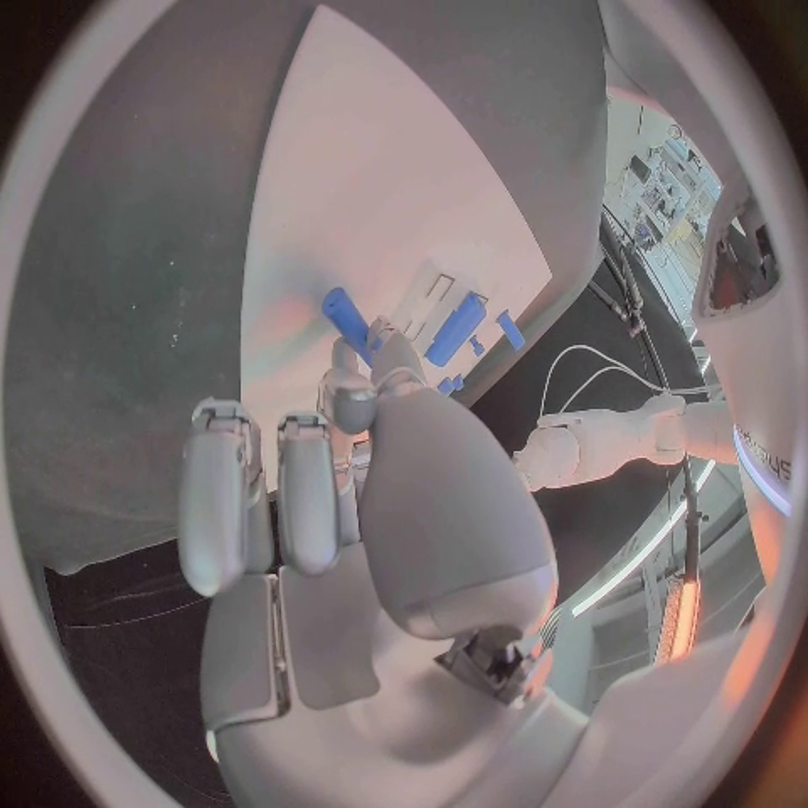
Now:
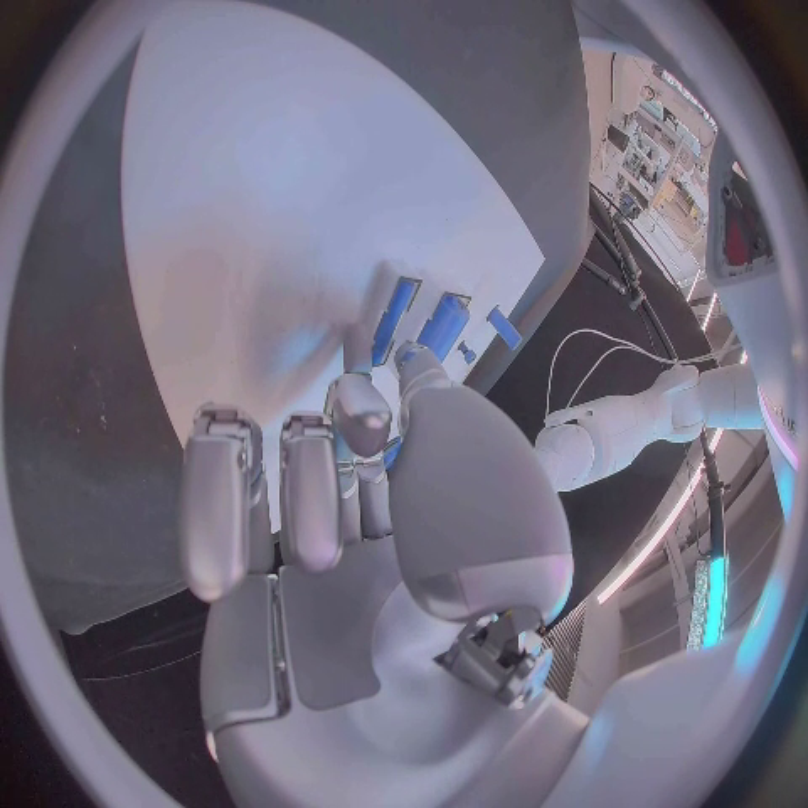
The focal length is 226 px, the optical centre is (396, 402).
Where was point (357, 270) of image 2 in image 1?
[409, 262]
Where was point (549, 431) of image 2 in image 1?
[540, 431]
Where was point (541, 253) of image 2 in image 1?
[549, 270]
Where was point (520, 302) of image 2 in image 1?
[527, 310]
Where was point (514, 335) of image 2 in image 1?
[519, 339]
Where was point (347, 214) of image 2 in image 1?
[412, 221]
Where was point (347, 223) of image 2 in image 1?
[410, 227]
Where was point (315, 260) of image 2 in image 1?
[383, 249]
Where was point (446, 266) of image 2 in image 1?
[471, 271]
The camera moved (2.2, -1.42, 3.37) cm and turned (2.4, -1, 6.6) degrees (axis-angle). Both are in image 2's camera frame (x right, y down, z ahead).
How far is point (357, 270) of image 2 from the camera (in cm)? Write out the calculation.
Same point in image 1: (409, 262)
Lens distortion: too large to triangulate
Estimated depth ≈ 10.5 cm
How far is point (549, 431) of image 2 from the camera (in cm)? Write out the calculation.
Same point in image 1: (540, 431)
Lens distortion: too large to triangulate
Estimated depth ≈ 32.6 cm
